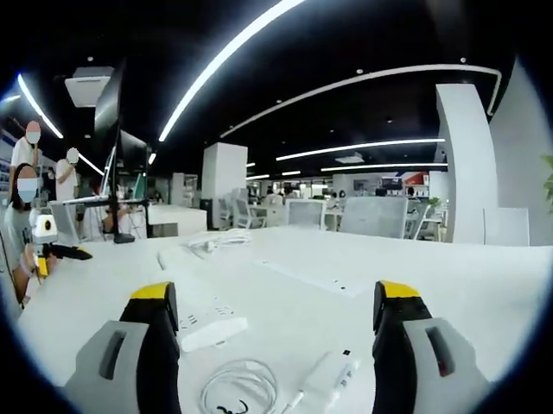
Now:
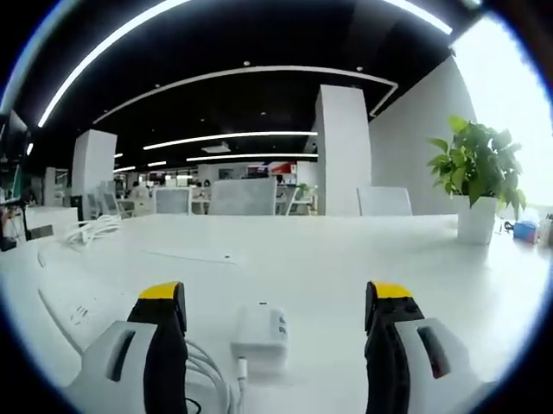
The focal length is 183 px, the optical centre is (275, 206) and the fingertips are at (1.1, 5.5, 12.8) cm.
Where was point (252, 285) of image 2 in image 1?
[355, 326]
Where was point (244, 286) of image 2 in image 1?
[345, 324]
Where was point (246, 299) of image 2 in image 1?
[340, 338]
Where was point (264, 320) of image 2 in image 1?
[336, 370]
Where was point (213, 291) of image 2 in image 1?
[316, 322]
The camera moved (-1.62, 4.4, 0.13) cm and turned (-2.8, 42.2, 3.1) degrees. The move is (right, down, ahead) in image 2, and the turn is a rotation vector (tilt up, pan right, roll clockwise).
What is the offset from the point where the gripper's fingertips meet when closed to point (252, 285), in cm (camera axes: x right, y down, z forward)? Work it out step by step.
Match in image 1: (355, 326)
Lens distortion: too large to triangulate
Depth by eye: about 22.4 cm
Right of the camera: about -3.0 cm
Down from the camera: about 10.6 cm
Offset = (right, down, depth) - fingertips = (-3.0, 10.6, 22.4) - (1.1, 5.5, 12.8) = (-4.1, 5.1, 9.6) cm
Between the fingers? no
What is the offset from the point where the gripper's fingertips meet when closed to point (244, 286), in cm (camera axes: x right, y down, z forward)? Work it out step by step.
Match in image 1: (345, 324)
Lens distortion: too large to triangulate
Depth by eye: about 22.0 cm
Right of the camera: about -4.1 cm
Down from the camera: about 10.6 cm
Offset = (right, down, depth) - fingertips = (-4.1, 10.6, 22.0) - (1.1, 5.5, 12.8) = (-5.2, 5.1, 9.2) cm
Between the fingers? no
